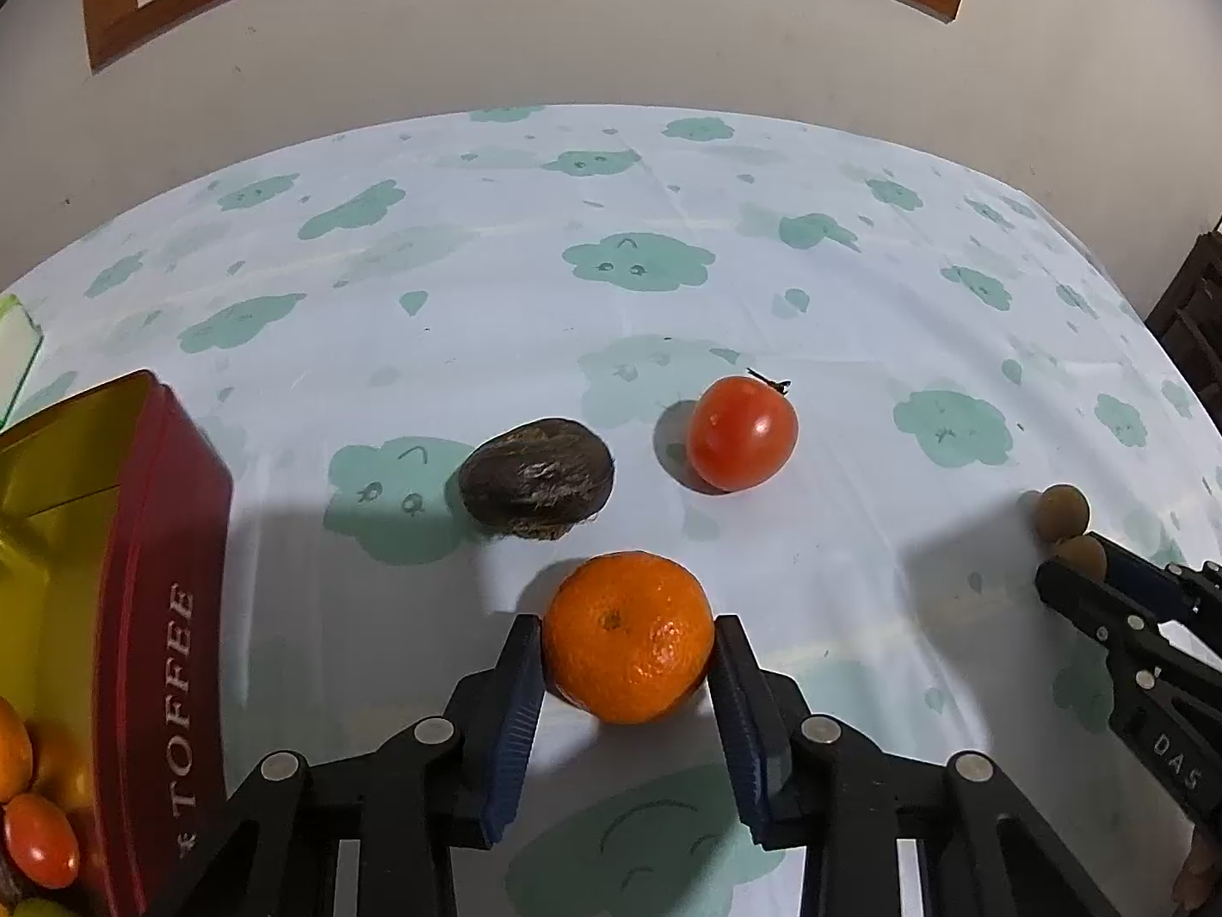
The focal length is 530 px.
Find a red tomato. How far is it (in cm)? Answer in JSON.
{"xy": [743, 424], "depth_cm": 14.4}
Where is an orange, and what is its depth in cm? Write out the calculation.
Location: (629, 622)
Edge pixels: (543, 637), (713, 637)
Apparent size = 713 − 543 = 170 px
Physical size ≈ 3.6 cm
Distance from the camera = focal length × physical size ÷ apparent size = 530 × 3.6 ÷ 170 = 11.2 cm
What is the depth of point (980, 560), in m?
0.156
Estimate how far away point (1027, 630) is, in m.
0.143
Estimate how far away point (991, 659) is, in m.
0.136
